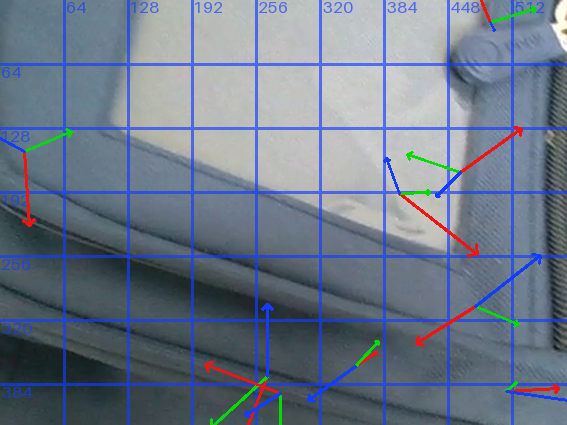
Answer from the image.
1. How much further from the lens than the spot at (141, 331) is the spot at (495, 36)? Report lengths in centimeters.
Something like 3.4 cm.
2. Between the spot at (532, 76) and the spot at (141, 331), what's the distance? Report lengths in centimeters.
It's about 11.7 cm.
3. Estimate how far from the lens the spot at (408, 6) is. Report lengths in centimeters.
The spot at (408, 6) sits about 15.5 cm away.
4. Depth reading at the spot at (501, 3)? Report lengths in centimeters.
16.1 cm from the camera.
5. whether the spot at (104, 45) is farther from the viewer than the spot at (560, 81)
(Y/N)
N.
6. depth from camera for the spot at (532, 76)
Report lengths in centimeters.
The spot at (532, 76) sits about 15.7 cm away.
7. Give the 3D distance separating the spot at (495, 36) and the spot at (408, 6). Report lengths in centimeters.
Straight line: 2.3 cm.
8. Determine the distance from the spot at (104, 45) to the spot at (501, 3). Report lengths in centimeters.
Estimated: 10.4 cm.
